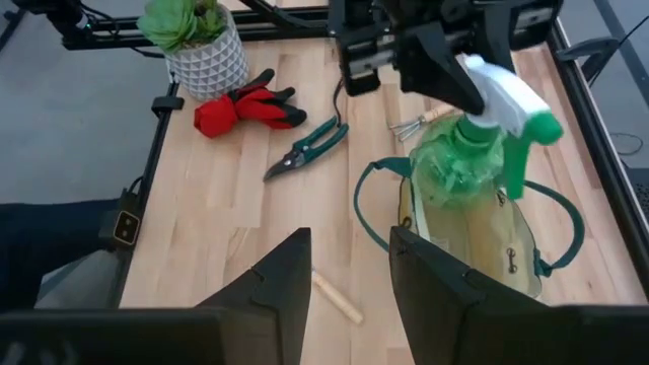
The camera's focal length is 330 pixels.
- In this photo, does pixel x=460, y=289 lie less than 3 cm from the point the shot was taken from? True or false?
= False.
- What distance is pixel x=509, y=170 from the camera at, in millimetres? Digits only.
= 225
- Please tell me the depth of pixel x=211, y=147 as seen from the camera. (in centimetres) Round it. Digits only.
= 58
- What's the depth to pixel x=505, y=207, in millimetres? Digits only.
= 369
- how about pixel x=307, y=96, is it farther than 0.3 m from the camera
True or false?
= True.
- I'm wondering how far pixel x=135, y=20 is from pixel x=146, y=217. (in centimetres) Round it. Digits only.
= 48
